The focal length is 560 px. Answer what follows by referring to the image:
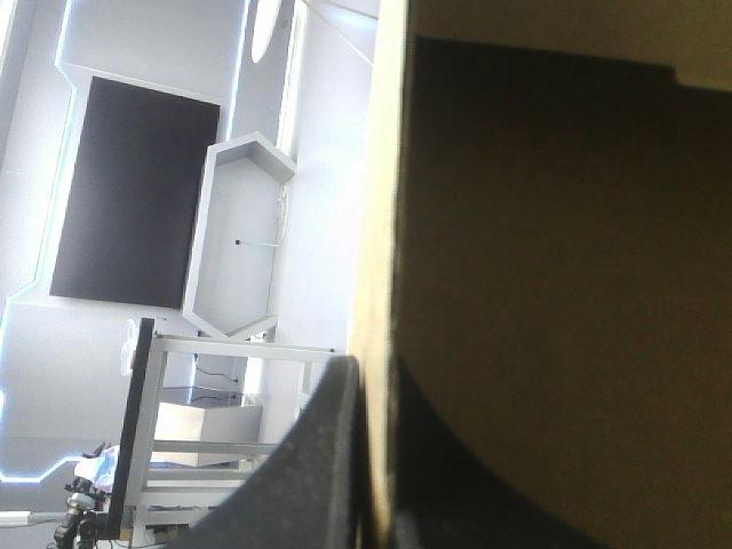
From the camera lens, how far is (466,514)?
6.4 centimetres

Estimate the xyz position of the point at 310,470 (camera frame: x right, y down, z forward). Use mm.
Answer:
(-7, 30, 75)

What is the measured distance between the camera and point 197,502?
2748 millimetres

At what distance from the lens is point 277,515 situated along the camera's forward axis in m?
0.065

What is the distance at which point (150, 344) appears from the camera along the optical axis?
2.769m

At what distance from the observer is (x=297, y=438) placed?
0.275 feet

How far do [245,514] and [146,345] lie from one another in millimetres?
2917

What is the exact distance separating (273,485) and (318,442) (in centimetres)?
1.2

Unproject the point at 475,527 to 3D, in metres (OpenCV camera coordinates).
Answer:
(0.012, 0.030, 0.061)

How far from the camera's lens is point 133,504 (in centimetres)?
272.1

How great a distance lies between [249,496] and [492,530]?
0.029m

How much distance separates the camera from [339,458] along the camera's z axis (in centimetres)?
7.8

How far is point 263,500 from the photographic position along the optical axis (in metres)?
0.068

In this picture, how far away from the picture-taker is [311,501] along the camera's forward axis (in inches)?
2.66

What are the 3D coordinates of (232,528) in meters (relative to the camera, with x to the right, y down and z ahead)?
(-0.014, 0.031, 0.062)
